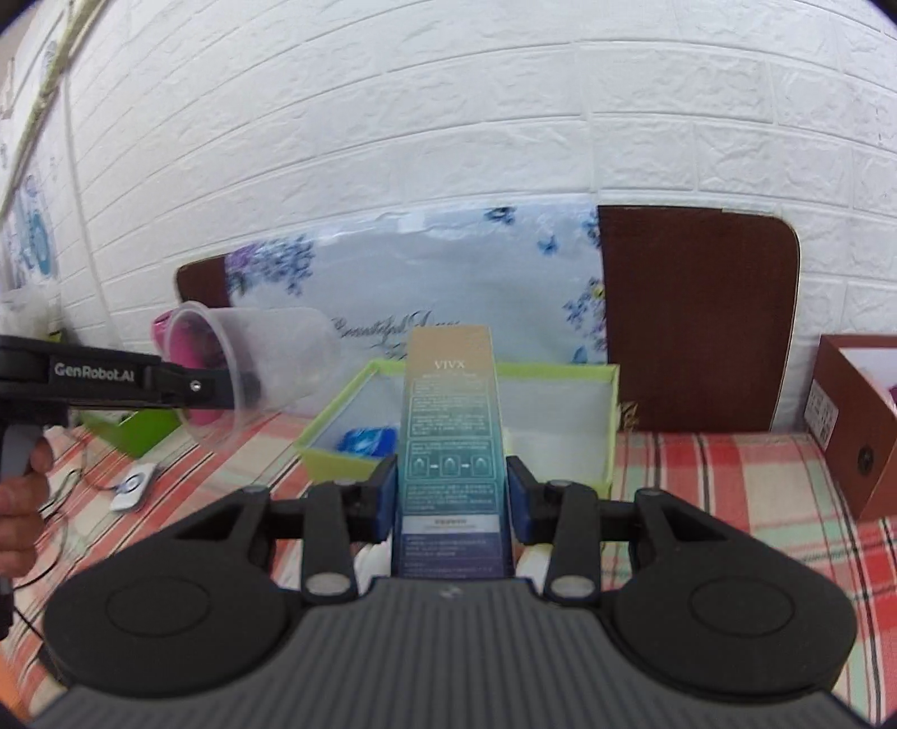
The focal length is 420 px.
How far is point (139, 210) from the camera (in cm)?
55.8
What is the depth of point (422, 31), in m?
0.32
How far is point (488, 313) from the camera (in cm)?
42.4
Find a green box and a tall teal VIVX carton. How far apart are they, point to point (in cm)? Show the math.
Green box: at (611, 427), depth ~ 31.1 cm
Tall teal VIVX carton: at (452, 438), depth ~ 14.1 cm
Difference across the image ~ 13.0 cm
Depth difference = 31.1 - 14.1 = 17.0 cm
Total distance = sqrt(difference across the image**2 + depth difference**2) = sqrt(13.0**2 + 17.0**2) = 21.4 cm
